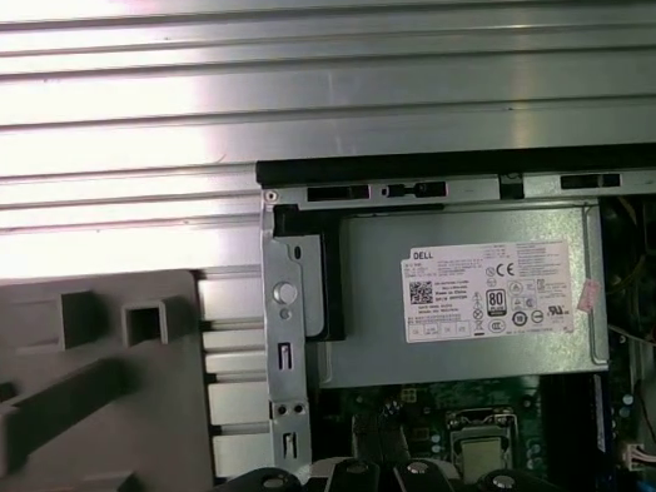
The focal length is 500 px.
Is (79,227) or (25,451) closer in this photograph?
(25,451)

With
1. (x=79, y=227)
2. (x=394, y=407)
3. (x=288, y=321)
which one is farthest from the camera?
(x=79, y=227)

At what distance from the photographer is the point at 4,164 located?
38.8cm

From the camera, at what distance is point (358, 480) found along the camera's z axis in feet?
0.36

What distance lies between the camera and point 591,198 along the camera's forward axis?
220 mm

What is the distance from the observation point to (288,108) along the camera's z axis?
38.3 centimetres

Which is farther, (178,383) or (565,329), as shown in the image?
(178,383)

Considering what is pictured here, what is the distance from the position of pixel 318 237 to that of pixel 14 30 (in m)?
0.34

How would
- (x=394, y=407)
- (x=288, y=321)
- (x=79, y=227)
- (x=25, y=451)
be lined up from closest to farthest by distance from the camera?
(x=288, y=321), (x=25, y=451), (x=394, y=407), (x=79, y=227)

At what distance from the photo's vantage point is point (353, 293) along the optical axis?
0.730ft

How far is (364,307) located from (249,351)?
0.601ft

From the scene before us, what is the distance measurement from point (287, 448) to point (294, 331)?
4.9cm

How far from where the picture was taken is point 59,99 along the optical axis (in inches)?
15.25

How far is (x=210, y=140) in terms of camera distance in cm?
38.4

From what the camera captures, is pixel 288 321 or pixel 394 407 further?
pixel 394 407

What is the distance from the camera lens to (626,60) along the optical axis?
1.243 ft

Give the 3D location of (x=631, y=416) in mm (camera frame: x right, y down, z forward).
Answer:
(226, 127, 358)

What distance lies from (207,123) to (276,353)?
0.23 m

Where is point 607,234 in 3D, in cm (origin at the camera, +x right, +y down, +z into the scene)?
(21.1, -0.8, 36.3)

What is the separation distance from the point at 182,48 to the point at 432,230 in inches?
10.70

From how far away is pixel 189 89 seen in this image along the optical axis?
1.263 ft

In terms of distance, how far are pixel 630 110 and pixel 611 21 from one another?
0.07 meters

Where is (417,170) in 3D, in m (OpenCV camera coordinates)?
(0.039, -0.032, 0.213)
